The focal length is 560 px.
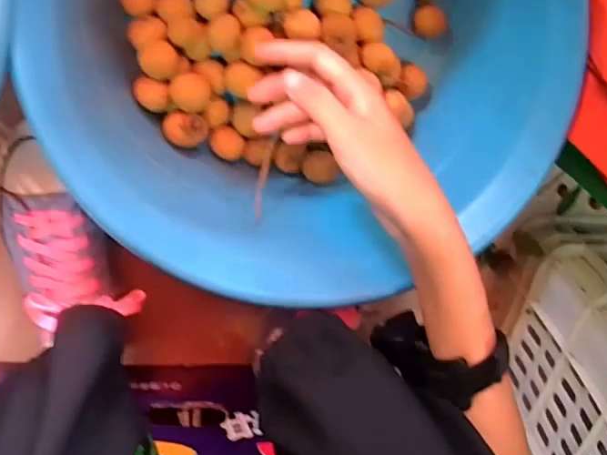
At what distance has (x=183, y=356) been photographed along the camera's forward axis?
0.522 meters

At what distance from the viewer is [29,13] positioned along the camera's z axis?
245 millimetres

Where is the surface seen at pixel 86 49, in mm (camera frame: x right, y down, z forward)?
(-127, -110, 311)

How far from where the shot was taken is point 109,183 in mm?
311

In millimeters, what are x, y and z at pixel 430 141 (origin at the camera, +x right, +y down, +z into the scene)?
(102, -63, 425)

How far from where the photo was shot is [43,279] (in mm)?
383

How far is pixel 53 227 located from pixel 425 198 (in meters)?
0.264

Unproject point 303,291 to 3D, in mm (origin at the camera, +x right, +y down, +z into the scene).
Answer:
(1, 41, 367)

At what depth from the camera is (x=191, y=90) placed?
1.204ft

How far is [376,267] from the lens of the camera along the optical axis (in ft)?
1.283

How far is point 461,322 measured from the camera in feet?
1.022

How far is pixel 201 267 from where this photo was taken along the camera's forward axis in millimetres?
334

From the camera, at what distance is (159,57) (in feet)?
1.148
